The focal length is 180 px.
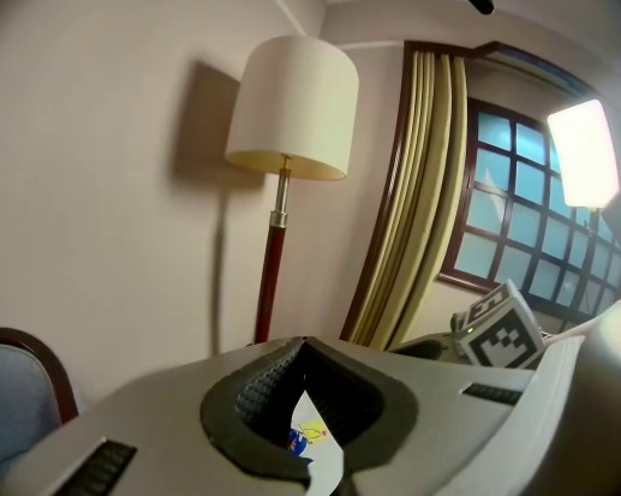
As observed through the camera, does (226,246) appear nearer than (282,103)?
No

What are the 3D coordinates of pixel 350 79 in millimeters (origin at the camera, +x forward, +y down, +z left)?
(449, -539, -132)

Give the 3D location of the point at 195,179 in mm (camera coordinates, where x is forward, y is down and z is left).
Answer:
(565, -249, 417)

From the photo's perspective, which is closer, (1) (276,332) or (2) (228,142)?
(2) (228,142)

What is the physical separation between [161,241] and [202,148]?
1.201ft

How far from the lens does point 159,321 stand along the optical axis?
0.562m

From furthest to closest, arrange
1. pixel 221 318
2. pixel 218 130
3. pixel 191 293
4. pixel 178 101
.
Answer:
pixel 221 318, pixel 191 293, pixel 218 130, pixel 178 101

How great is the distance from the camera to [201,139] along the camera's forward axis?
52.8 centimetres

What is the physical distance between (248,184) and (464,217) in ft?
3.944

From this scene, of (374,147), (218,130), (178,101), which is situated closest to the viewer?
(178,101)

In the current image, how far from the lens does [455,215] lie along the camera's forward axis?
0.894 metres

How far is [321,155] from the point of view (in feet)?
1.495

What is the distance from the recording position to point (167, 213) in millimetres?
512

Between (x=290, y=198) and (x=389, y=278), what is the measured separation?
697 mm

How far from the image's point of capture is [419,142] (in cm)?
73.8

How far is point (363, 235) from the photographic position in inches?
34.02

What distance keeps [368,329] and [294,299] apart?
45.7 centimetres

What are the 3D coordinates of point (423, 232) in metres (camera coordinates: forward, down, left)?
(0.747, -0.069, -0.510)

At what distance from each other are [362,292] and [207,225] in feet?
2.547

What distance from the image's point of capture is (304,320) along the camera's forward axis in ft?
3.424

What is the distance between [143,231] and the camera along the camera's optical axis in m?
0.451

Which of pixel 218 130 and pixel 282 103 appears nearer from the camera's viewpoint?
pixel 282 103

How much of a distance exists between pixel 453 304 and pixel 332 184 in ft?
3.311
